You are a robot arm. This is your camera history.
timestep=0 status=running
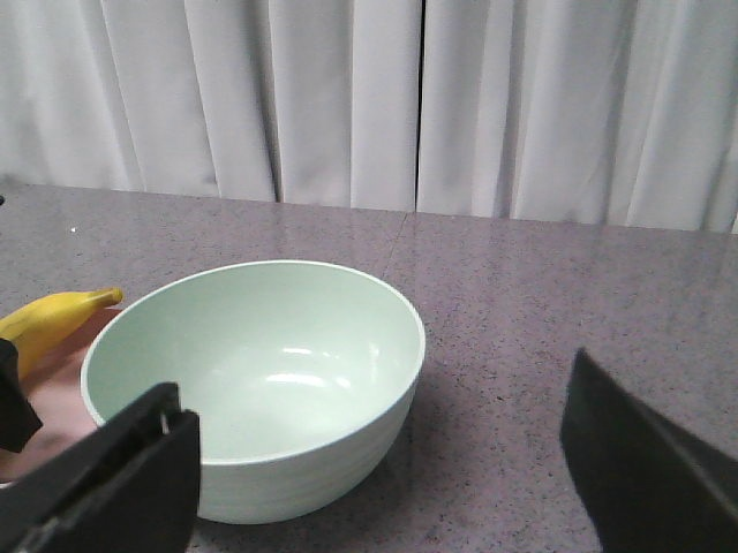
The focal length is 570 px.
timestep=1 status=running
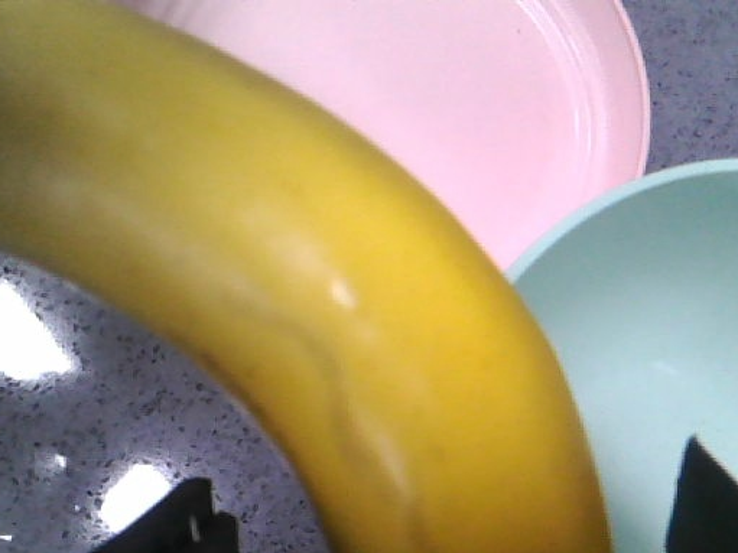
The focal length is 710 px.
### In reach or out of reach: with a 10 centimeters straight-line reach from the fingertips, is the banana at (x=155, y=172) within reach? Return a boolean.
True

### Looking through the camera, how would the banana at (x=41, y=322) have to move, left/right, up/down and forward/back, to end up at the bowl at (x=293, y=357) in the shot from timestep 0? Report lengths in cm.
Right 19.2 centimeters / down 2.6 centimeters / back 0.5 centimeters

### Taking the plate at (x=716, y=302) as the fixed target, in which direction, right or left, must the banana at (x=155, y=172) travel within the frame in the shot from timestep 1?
Right

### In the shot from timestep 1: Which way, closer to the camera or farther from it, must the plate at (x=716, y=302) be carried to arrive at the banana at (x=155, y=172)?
Closer

